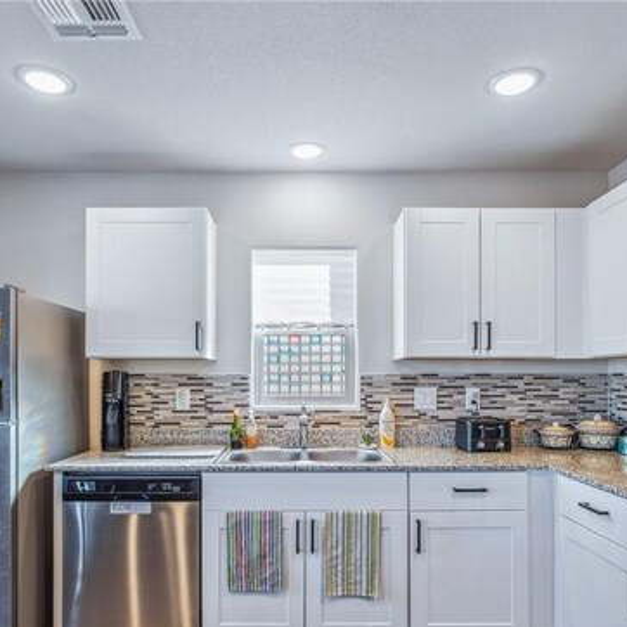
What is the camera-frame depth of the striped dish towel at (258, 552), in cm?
232.2
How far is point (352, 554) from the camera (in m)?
2.320
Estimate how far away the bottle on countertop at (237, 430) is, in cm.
289.3
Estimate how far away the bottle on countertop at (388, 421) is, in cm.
288.3
